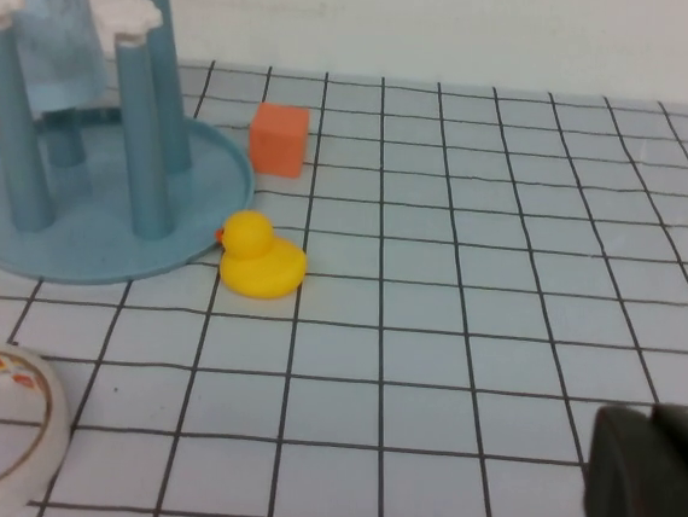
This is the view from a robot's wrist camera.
Pixel 280,71 lies at roughly 54.7cm from the camera.
In camera coordinates, pixel 289,510 has a depth of 29.5cm.
The z-distance from the camera to pixel 587,187 is 48.2cm.
Of pixel 126,256 and pixel 611,102, the more distant from the viewpoint is pixel 611,102.
Checking pixel 621,497 against pixel 99,273, the farther from the camera turns out to be pixel 99,273.
